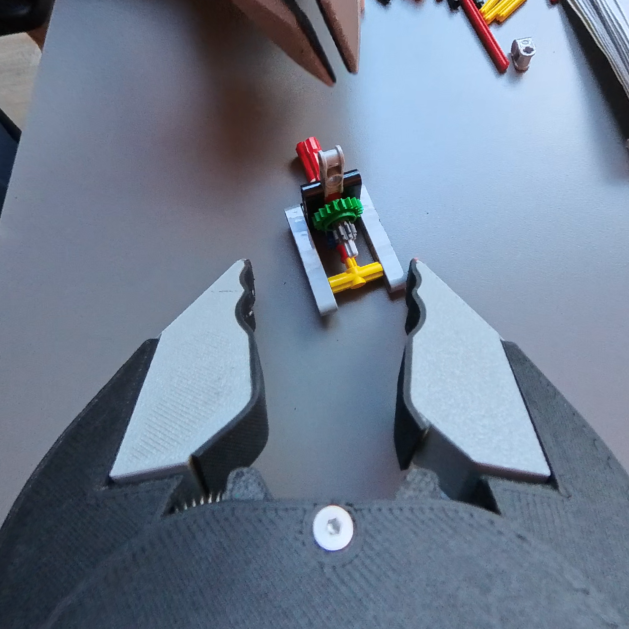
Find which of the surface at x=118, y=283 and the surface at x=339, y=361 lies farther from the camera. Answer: surface at x=118, y=283
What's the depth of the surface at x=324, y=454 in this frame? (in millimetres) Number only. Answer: 142
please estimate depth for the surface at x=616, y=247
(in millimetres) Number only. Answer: 137
